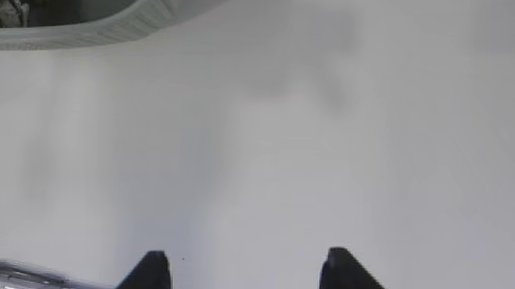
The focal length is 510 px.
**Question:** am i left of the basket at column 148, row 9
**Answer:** Nope

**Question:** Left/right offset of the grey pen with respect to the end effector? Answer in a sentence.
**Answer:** I'd say 12.8 cm to the left.

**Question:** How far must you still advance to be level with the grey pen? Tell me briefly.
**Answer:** Something like 13.5 cm.

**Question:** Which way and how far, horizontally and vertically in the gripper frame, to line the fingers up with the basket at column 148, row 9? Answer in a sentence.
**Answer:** You'd move 3.5 cm to the left and 4.2 cm up.

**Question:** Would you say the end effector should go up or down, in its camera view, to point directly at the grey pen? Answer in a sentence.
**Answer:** It's down.

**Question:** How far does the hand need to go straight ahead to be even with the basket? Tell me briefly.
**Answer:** Approx. 10.9 cm.

